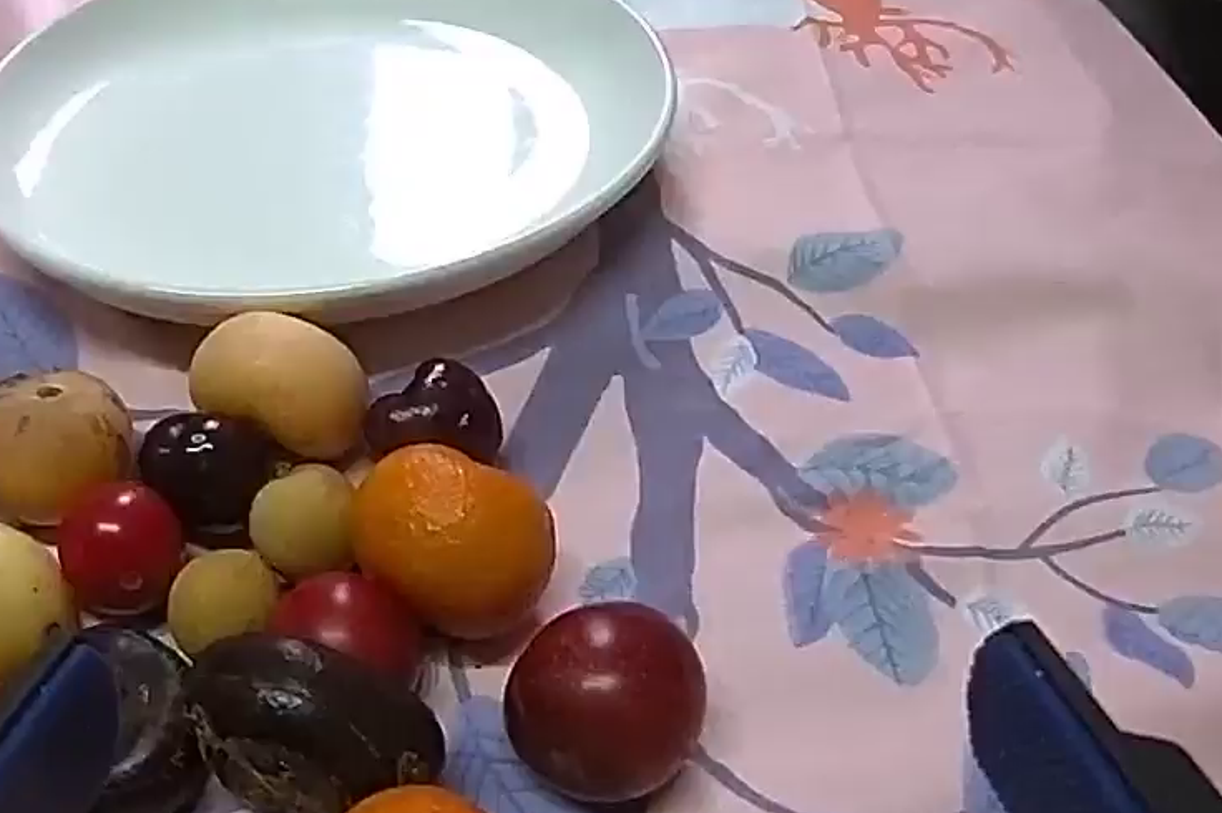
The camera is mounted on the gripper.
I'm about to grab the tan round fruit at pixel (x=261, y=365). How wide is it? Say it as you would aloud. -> Three centimetres
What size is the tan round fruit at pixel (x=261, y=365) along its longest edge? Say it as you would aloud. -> Four centimetres
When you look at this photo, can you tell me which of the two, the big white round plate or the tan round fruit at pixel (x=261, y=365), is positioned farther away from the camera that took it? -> The big white round plate
